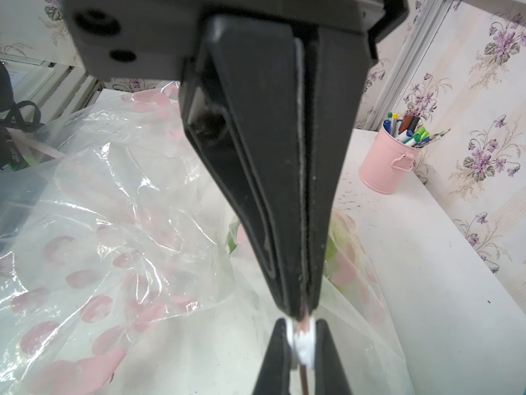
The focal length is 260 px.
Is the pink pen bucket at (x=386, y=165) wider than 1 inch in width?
yes
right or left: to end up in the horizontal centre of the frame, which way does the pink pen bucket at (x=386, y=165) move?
left
